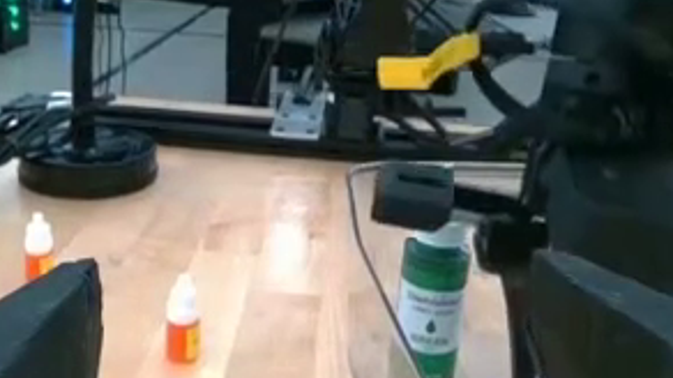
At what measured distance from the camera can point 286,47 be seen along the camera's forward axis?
42.64 inches

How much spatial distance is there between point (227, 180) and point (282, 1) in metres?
0.502

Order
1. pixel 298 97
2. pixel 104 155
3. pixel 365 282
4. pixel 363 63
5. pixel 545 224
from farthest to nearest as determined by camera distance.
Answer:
pixel 298 97 > pixel 363 63 > pixel 104 155 > pixel 365 282 > pixel 545 224

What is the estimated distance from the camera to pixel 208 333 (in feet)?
1.493

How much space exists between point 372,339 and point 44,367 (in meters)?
0.397

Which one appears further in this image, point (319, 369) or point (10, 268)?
point (10, 268)

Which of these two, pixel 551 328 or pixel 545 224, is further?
pixel 545 224

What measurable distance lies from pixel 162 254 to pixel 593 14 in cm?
35.6

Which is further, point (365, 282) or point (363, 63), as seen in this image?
point (363, 63)

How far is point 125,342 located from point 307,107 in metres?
0.449

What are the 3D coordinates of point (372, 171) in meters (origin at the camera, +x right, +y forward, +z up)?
(0.032, 0.746, 0.018)

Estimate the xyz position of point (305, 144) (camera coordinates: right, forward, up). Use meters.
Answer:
(-0.034, 0.771, 0.047)

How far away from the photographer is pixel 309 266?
55.2 centimetres

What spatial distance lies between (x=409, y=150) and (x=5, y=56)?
432.7 centimetres

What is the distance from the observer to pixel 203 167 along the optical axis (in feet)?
2.379

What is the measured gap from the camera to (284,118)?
31.89 inches

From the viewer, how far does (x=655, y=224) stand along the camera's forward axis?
0.879ft

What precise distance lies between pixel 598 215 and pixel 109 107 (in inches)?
25.17

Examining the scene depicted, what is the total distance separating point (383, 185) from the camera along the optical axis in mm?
332

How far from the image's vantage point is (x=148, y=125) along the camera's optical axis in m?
0.773

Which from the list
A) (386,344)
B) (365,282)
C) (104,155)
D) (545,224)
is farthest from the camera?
(104,155)

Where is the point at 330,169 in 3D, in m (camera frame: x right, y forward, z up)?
(-0.008, 0.749, 0.020)

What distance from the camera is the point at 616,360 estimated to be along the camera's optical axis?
9.0 centimetres
